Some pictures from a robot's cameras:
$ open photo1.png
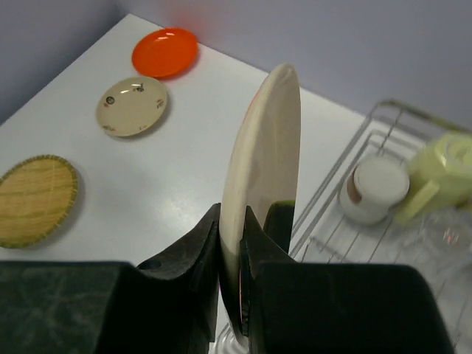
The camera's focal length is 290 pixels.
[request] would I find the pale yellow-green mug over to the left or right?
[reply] Right
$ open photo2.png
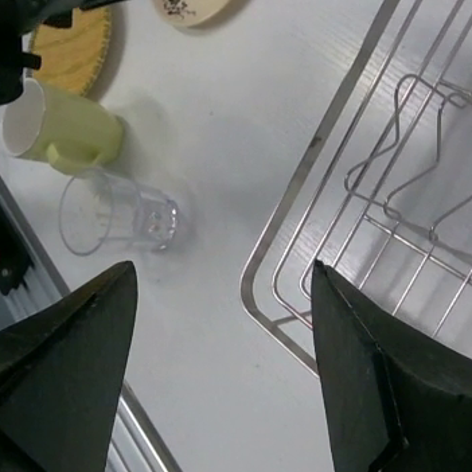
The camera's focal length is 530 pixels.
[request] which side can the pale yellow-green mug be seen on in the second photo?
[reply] Left
